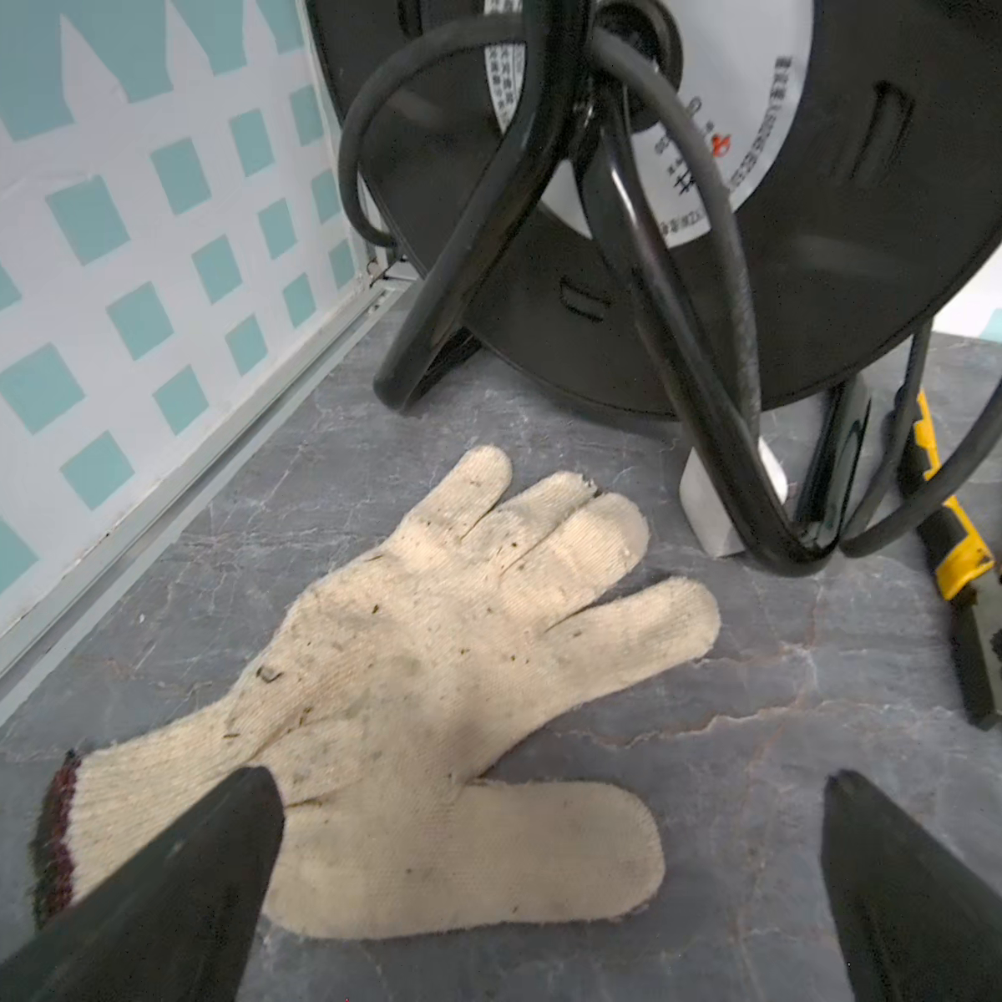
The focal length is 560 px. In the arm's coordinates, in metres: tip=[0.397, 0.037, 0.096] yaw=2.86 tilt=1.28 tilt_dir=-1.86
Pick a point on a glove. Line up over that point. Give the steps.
Glove: at (427, 659)
Where the gripper would land: (533, 917)
Error right in the picture ≈ -0.038 m
Error up in the picture ≈ 0.070 m
Picture right, in the arm's axes = (cos(yaw), sin(yaw)) = (cos(2.86), sin(2.86)) = (-0.961, 0.278)
Picture up, in the arm's axes = (-sin(yaw), cos(yaw)) = (-0.278, -0.961)
Move = error right × picture right + error up × picture up = -0.038 × (-0.961, 0.278) + 0.070 × (-0.278, -0.961) = (0.017, -0.078) m
Target = tip + move = (0.397, 0.037) + (0.017, -0.078) = (0.414, -0.041) m
Distance to move = √(0.017² + (-0.078)²) = 0.080 m
Lined up before moving (within 0.02 m)? 0.080 ≥ 0.02, so no
